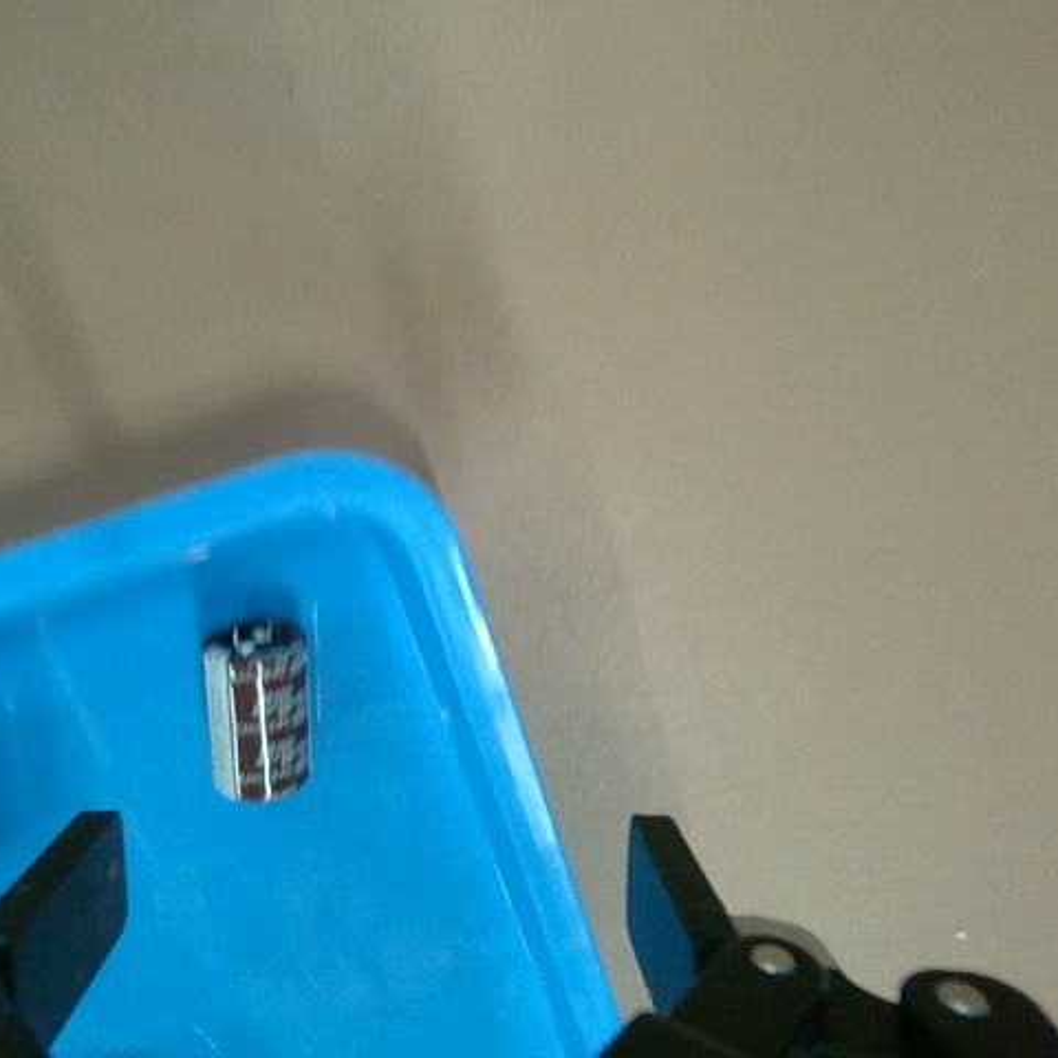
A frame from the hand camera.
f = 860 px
In the real world, the longest dimension of the capacitor at [254, 660] is about 53 millimetres.
The capacitor at [254, 660] is roughly 29 millimetres across.
